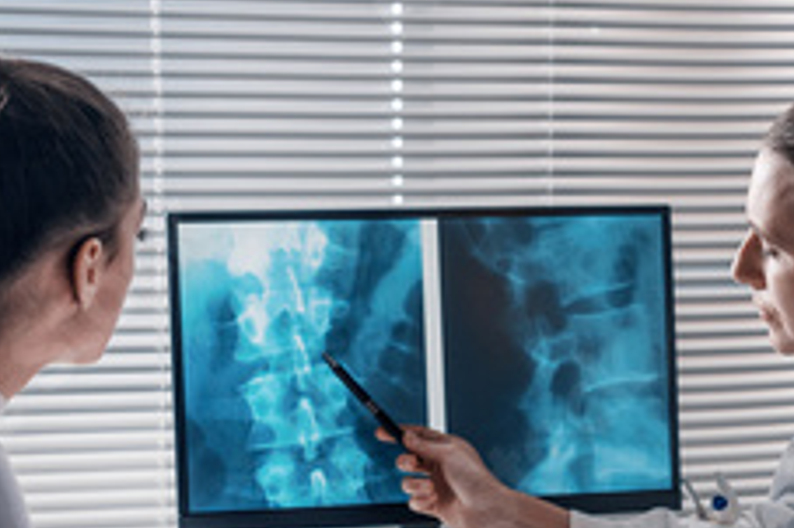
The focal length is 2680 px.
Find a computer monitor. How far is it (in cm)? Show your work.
Position in the image: (421, 354)
Opposite edges: (176, 375), (673, 344)
Size in pixels = √((673 - 176)² + (375 - 344)²) = 498 px
True size ≈ 45.9 cm
Depth = focal length × true size / size in pixels = 2680 × 45.9 / 498 = 247.0 cm
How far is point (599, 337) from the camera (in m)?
2.502
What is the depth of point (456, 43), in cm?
307.8
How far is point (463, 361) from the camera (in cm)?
248.1
